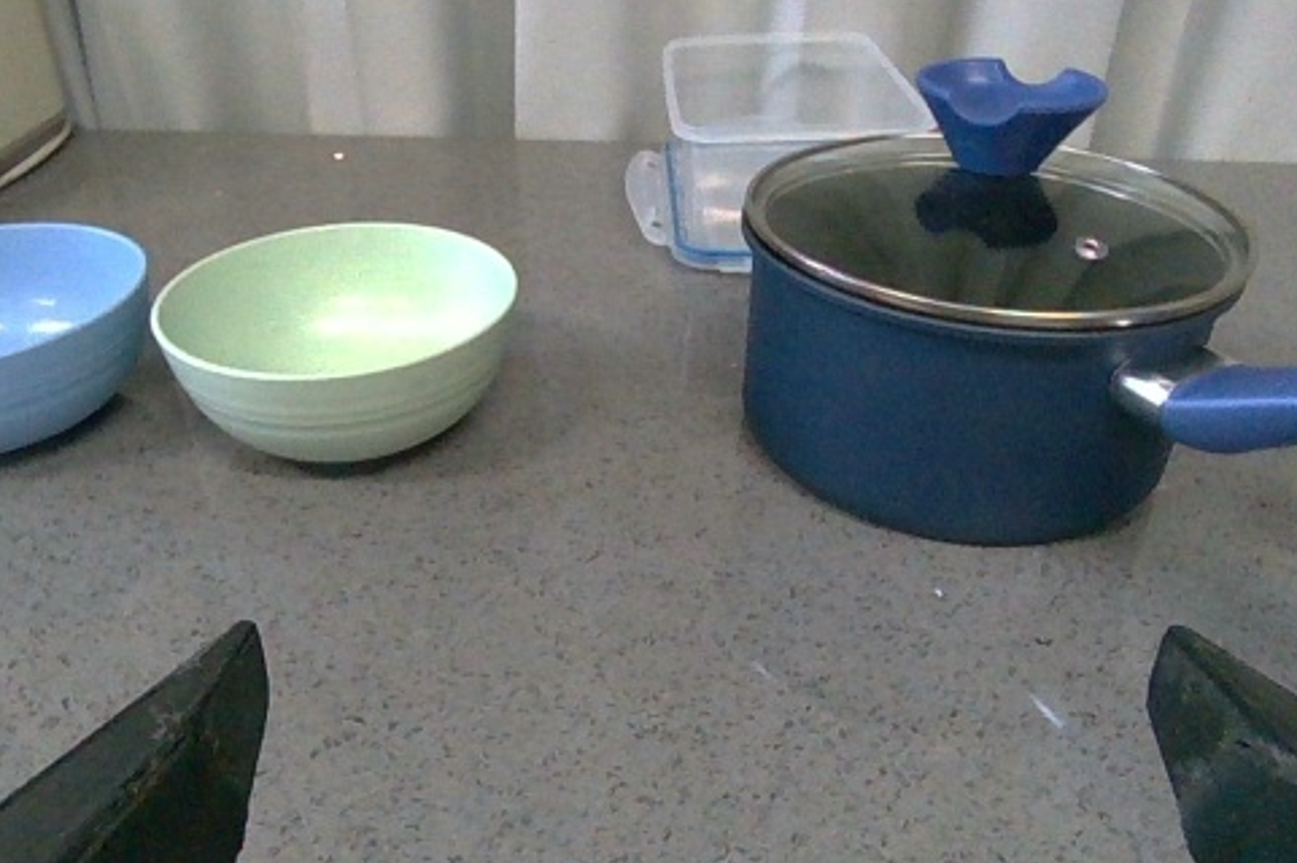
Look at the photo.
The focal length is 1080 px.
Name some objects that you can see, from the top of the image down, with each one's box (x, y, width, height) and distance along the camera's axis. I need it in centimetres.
clear plastic container: [626, 32, 307, 240]; 73.2 cm
green bowl: [151, 224, 367, 240]; 45.7 cm

